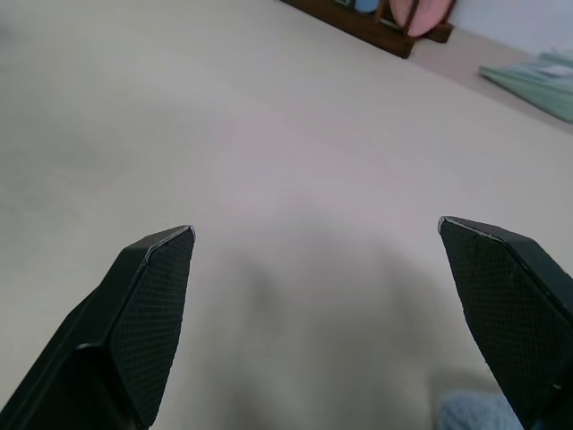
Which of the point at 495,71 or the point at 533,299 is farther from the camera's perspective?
the point at 495,71

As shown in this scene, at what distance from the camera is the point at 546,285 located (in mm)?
62

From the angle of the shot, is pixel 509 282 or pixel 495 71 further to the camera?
pixel 495 71

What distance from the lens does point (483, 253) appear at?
0.265 feet

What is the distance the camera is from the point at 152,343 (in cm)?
7.1

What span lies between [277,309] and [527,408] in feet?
0.275

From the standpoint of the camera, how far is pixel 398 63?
37.2 centimetres

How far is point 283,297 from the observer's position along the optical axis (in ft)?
0.452

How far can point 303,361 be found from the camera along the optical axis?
0.124 meters

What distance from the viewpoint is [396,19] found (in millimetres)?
382

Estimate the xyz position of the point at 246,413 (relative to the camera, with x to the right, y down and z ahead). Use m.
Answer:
(-0.011, 0.061, 0.109)

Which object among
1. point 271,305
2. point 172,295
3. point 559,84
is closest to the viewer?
point 172,295

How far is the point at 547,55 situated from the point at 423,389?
0.466m

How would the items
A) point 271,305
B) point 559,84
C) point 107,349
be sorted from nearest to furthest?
point 107,349 < point 271,305 < point 559,84

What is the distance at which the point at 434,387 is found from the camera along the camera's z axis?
120 millimetres

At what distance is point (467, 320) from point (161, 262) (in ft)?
0.243

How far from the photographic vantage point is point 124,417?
0.209 ft

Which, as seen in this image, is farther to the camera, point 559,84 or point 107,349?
point 559,84

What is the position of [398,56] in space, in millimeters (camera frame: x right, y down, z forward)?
(128, -174, 390)

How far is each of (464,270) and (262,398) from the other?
0.239ft

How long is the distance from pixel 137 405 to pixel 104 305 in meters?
0.019

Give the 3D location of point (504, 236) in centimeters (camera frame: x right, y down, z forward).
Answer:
(4.9, 0.5, 7.8)
